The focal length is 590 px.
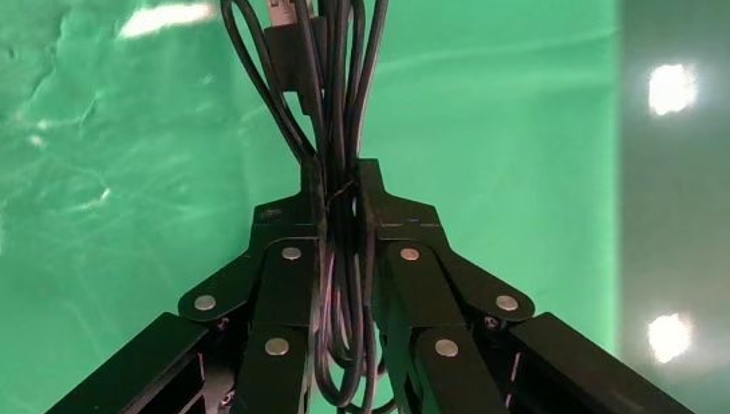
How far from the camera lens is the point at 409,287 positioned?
105 mm

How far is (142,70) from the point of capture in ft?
0.844

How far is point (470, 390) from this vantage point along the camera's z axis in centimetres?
8.3

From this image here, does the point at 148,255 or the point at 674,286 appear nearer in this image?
the point at 148,255

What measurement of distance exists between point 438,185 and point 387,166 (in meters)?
0.033

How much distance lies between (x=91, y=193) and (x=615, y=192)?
0.304 metres

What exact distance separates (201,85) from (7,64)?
0.275 feet

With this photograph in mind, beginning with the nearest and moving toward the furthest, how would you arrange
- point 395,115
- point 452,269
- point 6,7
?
point 452,269
point 6,7
point 395,115

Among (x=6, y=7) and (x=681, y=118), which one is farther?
(x=681, y=118)

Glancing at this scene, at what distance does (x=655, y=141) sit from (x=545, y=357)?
0.328 metres

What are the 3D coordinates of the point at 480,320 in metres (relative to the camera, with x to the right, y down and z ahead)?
(0.019, 0.019, 0.102)

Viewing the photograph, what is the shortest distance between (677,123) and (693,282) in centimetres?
11.5

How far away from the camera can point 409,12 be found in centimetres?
31.0

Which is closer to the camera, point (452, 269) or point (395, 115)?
point (452, 269)

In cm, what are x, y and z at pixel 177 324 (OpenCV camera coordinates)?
(-3.1, 1.9, 9.4)

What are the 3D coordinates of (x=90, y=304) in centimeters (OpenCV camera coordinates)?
(-13.2, 4.7, 27.0)

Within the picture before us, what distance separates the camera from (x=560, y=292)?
0.385 m

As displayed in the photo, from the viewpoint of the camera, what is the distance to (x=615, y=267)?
0.394 metres

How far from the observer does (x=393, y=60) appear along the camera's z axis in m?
0.312

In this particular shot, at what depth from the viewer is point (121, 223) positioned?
0.877ft

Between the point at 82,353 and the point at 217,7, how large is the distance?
17.8 centimetres

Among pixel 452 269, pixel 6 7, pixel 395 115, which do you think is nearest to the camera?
pixel 452 269

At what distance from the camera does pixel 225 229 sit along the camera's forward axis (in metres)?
0.292
